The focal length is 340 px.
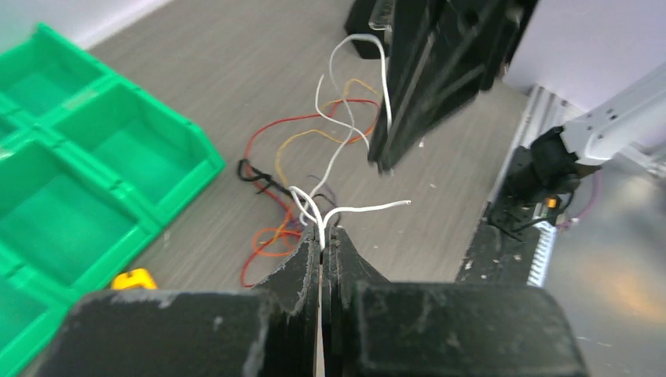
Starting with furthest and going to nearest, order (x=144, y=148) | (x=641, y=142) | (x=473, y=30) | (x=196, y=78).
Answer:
(x=641, y=142) > (x=196, y=78) > (x=144, y=148) > (x=473, y=30)

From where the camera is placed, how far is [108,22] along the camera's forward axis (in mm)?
594

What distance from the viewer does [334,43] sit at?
0.692 m

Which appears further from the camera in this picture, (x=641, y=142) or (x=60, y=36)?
(x=641, y=142)

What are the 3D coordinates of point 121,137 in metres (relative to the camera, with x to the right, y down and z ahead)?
(-0.315, -0.078, 0.501)

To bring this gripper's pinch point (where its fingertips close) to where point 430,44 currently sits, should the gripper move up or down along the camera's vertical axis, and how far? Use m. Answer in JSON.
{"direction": "up", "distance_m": 0.087}

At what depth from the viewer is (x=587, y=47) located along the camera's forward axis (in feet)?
2.208

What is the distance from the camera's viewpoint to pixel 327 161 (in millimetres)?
563

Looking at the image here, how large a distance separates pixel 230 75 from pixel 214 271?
346 millimetres

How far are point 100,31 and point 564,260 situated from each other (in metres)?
0.889

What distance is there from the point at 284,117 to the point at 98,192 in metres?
0.295

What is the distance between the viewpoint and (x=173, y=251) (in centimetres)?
44.8

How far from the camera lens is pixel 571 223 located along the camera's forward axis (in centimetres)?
60.5

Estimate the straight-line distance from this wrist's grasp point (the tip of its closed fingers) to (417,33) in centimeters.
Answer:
10.2

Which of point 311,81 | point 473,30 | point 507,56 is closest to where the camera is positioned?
point 473,30

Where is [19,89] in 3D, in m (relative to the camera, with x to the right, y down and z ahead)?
(-0.466, -0.148, 0.499)

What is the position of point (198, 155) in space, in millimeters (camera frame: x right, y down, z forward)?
(-195, -49, 490)

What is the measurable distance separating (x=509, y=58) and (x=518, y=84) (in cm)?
71.8

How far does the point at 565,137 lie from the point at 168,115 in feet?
1.818

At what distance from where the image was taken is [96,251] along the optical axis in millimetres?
426

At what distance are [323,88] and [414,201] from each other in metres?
0.267

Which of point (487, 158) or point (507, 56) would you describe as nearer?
point (507, 56)

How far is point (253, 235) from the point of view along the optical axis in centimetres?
48.0

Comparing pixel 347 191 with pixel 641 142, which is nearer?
pixel 347 191

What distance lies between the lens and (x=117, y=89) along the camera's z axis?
458 millimetres

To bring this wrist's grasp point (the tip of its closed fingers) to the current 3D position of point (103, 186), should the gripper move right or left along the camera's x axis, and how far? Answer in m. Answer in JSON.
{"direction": "left", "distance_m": 0.261}

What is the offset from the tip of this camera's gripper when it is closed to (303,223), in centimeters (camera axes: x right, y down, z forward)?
(-4.0, 3.2, 35.0)
